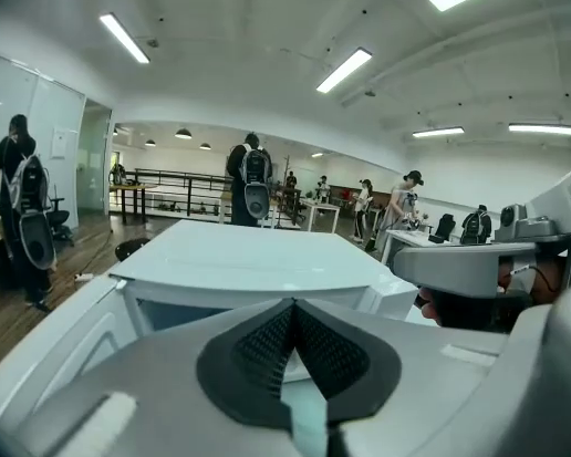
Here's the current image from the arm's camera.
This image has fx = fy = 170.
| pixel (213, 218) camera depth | 3641 mm. |
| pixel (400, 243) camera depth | 2033 mm. |
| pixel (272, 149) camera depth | 4518 mm. |
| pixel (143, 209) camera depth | 2687 mm. |
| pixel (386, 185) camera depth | 5180 mm. |
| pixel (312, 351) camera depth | 82 mm. |
